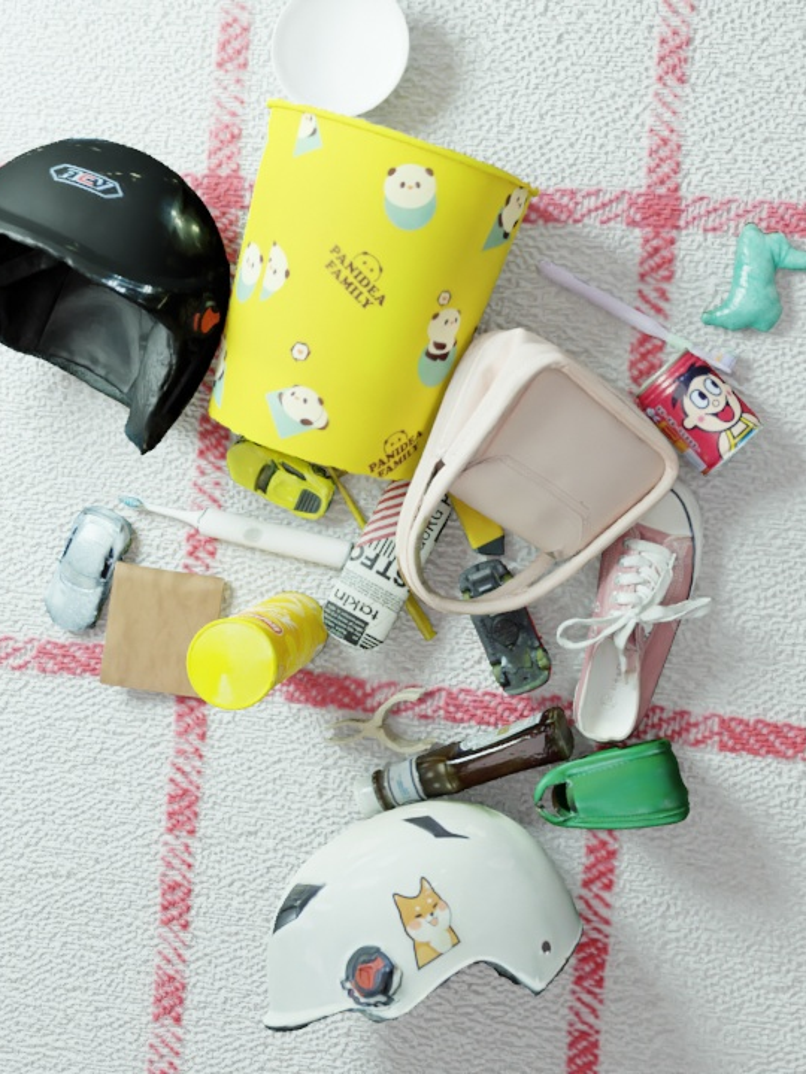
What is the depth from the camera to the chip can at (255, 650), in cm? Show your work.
Edge pixels: (188, 679), (324, 623)
Real size parallel to the image plane ≈ 12.3 cm
Size in the image = √((324 - 188)² + (679 - 623)²) = 147 px
Focal length ≈ 1370 px
Depth = focal length · real size / size in the image = 1370 · 12.3 / 147 = 114.6 cm
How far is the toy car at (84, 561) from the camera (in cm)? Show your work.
Edge pixels: (112, 509), (60, 628)
Real size parallel to the image plane ≈ 12.0 cm
Size in the image = √((112 - 60)² + (628 - 509)²) = 130 px
Depth = focal length · real size / size in the image = 1370 · 12.0 / 130 = 126.5 cm
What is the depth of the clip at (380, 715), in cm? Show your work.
Edge pixels: (328, 740), (432, 689)
Real size parallel to the image plane ≈ 10.3 cm
Size in the image = √((432 - 328)² + (740 - 689)²) = 116 px
Depth = focal length · real size / size in the image = 1370 · 10.3 / 116 = 121.6 cm
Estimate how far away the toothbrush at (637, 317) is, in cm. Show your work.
Edge pixels: (538, 265), (733, 368)
Real size parallel to the image plane ≈ 18.9 cm
Size in the image = √((733 - 538)² + (368 - 265)²) = 221 px
Depth = focal length · real size / size in the image = 1370 · 18.9 / 221 = 117.2 cm
